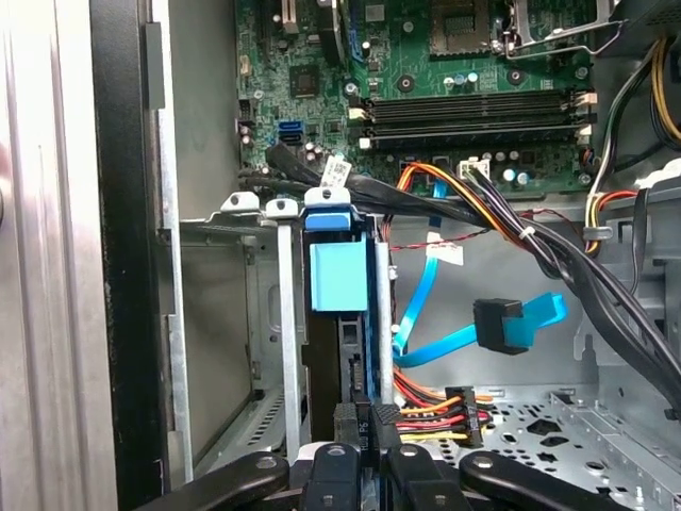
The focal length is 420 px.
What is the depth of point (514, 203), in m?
0.300
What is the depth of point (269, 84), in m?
0.302
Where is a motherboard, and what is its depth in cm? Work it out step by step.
Location: (381, 84)
Edges: (239, 99), (594, 99)
Span in pixels = 594 - 239 = 355 px
True span ≈ 23.4 cm
Depth = focal length * true span / span in pixels = 420 * 23.4 / 355 = 27.7 cm
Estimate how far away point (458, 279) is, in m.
0.313
